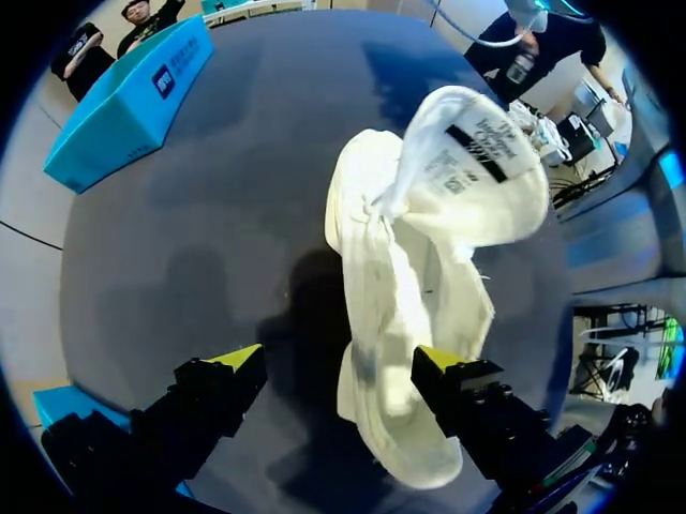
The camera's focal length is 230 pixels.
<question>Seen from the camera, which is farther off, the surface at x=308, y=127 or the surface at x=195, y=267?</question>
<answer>The surface at x=308, y=127</answer>
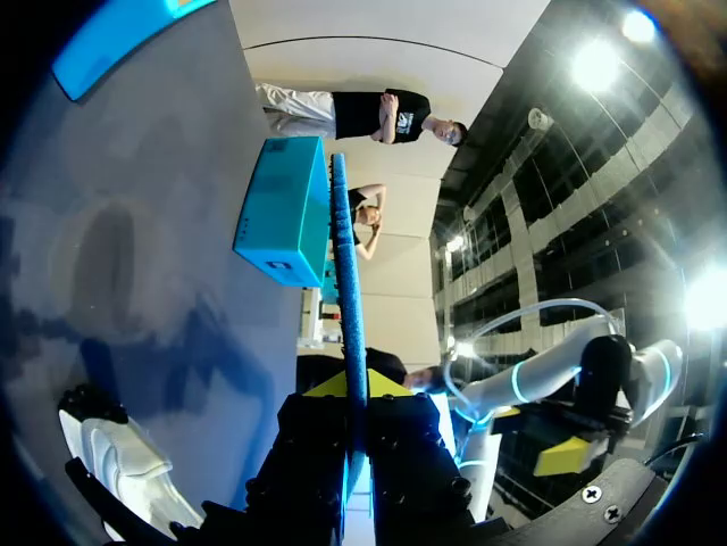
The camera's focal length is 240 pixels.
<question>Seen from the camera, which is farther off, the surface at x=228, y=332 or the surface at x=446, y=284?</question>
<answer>The surface at x=446, y=284</answer>
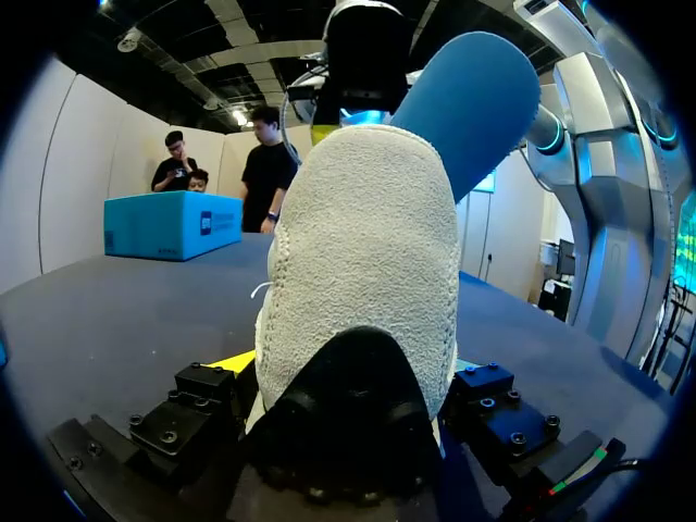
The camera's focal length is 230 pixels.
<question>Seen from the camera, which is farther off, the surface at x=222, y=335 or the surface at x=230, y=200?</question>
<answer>The surface at x=230, y=200</answer>
